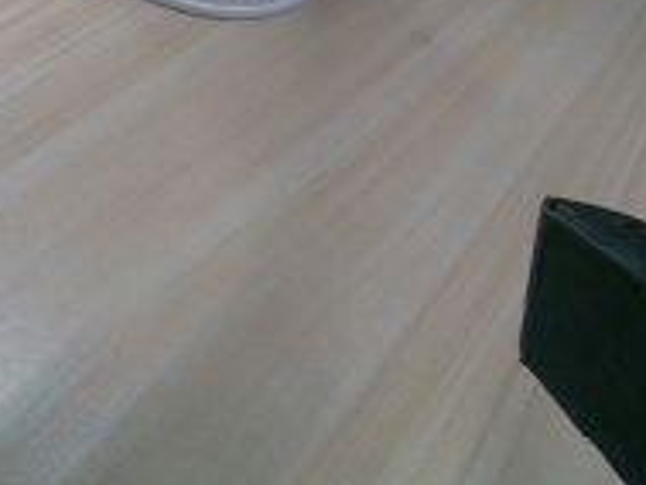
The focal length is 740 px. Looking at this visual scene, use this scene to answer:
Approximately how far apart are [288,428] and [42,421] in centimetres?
4.4

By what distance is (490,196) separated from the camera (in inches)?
7.43

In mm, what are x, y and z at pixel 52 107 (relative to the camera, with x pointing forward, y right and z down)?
(157, -60, -30)

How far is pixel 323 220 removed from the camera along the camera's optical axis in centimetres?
16.6

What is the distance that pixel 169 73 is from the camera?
17.5 cm

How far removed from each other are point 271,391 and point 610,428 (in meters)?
0.07

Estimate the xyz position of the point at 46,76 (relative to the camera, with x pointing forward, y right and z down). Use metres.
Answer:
(0.161, -0.063, -0.038)

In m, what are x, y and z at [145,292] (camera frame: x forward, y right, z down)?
(0.141, -0.034, 0.010)

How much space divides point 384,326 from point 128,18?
0.323 feet

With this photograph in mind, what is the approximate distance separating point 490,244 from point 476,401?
41 mm

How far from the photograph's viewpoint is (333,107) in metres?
0.19

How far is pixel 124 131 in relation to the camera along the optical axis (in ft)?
0.53

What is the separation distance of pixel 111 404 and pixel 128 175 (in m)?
0.05

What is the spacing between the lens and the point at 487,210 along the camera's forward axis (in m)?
0.19

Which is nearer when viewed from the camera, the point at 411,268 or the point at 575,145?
the point at 411,268

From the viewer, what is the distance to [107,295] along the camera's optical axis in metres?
0.14

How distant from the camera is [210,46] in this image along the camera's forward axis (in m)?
0.18

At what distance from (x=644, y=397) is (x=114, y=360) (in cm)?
8.4

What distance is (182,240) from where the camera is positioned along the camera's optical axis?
0.492 ft

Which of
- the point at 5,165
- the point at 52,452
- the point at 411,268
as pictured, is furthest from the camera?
the point at 411,268

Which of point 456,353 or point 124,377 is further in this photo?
point 456,353

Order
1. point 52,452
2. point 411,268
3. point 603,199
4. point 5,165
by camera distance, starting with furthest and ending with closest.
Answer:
point 603,199 > point 411,268 > point 5,165 > point 52,452
